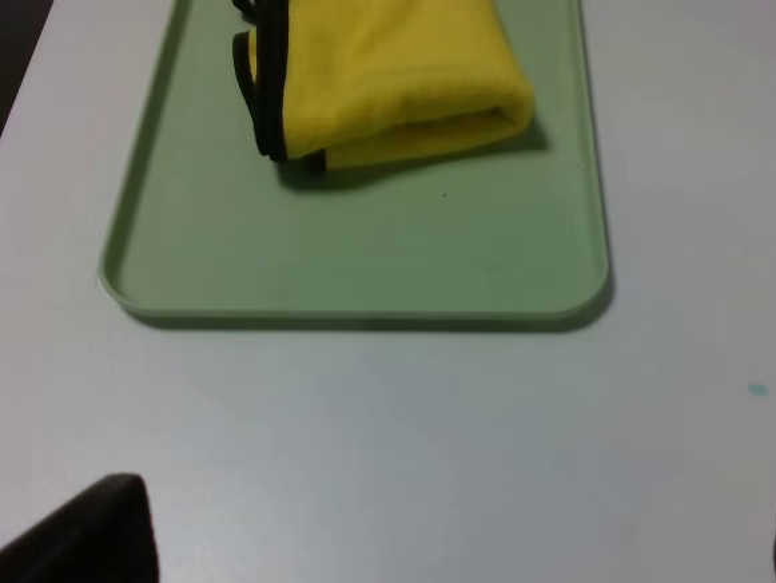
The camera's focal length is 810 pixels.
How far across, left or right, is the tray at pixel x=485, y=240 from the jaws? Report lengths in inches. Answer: For the tray at pixel x=485, y=240: 1.1 in right.
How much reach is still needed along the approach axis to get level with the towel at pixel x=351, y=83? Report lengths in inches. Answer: Around 15.0 in to go.
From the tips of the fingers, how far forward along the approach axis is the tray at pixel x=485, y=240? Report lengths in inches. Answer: About 13.2 in, forward only.
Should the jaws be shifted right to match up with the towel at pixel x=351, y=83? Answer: nope
